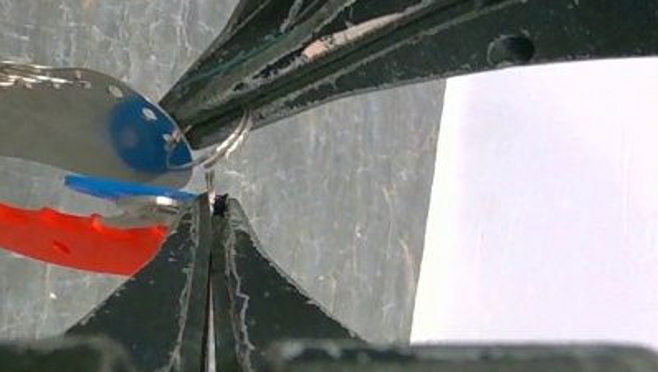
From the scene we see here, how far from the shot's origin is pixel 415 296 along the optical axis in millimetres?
838

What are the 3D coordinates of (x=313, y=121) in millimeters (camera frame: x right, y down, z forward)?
(-16, -59, 655)

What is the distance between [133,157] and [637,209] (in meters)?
0.73

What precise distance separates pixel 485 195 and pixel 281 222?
350 millimetres

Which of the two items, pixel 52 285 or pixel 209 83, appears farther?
pixel 52 285

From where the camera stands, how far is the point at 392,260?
2.595 feet

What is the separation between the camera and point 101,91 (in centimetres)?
16.5

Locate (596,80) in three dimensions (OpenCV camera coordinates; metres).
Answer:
(0.304, -0.125, 0.873)

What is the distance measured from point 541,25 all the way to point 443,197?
75.7cm

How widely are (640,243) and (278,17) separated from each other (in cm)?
70.4

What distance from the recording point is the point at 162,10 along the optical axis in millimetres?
486

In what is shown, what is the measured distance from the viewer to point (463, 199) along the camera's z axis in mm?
893

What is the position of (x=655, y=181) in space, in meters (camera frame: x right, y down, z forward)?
(0.334, -0.008, 0.802)

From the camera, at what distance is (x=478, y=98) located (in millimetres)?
937

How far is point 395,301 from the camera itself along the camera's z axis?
2.605 ft

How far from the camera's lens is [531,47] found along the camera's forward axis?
0.502 ft

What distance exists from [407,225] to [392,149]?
3.53 inches

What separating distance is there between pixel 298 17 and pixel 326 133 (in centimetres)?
51.3

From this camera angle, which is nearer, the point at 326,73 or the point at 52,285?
the point at 326,73

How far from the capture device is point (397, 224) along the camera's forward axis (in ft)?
2.64
